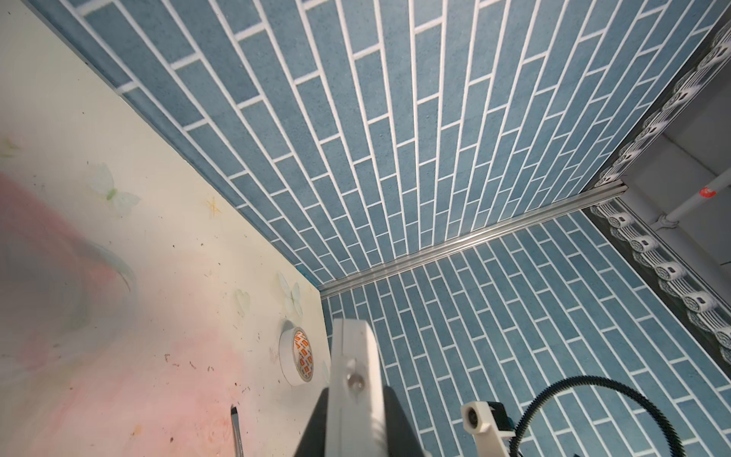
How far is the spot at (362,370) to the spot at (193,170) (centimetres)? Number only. 38.9
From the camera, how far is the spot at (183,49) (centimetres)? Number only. 28.7
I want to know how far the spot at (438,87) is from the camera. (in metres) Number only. 0.388
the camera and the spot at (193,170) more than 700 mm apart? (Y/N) N
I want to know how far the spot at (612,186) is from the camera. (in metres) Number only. 0.749
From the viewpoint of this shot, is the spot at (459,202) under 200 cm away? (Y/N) Y
